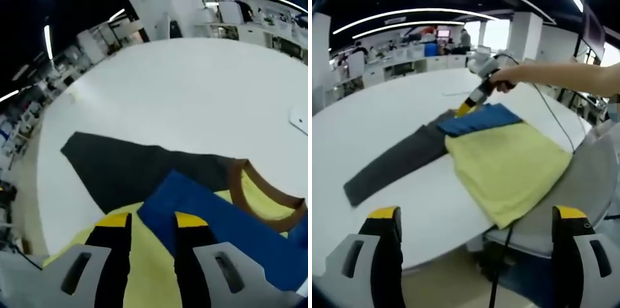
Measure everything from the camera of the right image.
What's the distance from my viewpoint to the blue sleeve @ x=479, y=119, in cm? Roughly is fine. Approx. 49 cm
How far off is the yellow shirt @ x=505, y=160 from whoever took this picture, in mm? Approx. 354 mm
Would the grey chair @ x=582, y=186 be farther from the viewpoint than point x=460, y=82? No
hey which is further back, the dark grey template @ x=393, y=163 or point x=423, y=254 The dark grey template @ x=393, y=163
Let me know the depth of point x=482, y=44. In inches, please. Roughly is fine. Approx. 182 in
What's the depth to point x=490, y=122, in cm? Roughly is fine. Approx. 47 cm
